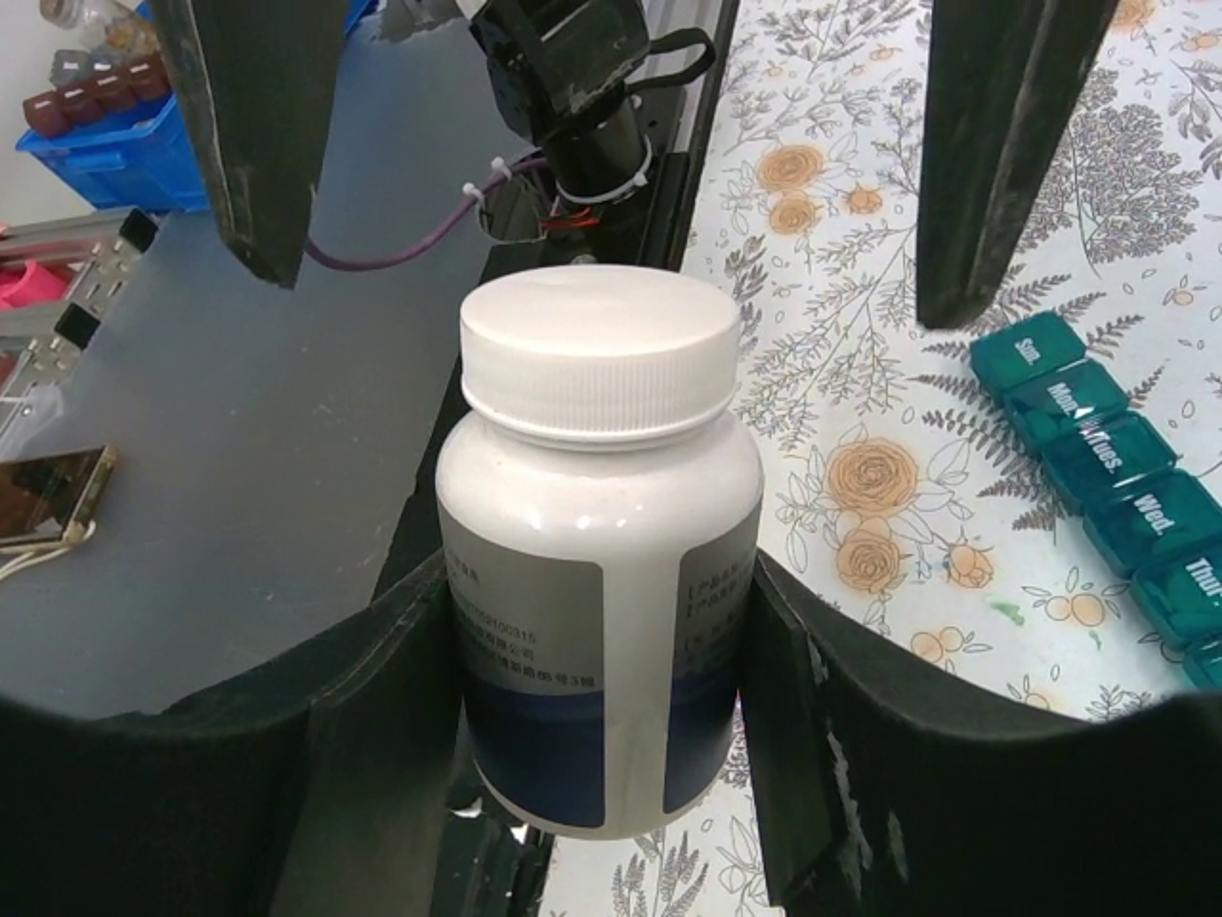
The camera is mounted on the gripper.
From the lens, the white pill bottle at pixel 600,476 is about 9.7 cm away.
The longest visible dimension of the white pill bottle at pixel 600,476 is 9.3 cm.
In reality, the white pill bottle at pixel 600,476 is 4.5 cm wide.
